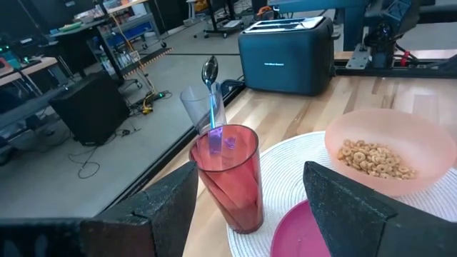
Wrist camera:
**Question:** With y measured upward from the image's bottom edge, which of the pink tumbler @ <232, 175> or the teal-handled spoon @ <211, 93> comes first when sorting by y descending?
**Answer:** The teal-handled spoon

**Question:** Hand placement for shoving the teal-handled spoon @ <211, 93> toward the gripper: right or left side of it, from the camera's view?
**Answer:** Left

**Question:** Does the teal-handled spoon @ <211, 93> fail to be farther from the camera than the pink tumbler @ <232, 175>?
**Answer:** No

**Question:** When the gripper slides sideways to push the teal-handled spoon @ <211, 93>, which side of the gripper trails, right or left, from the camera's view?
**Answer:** Right

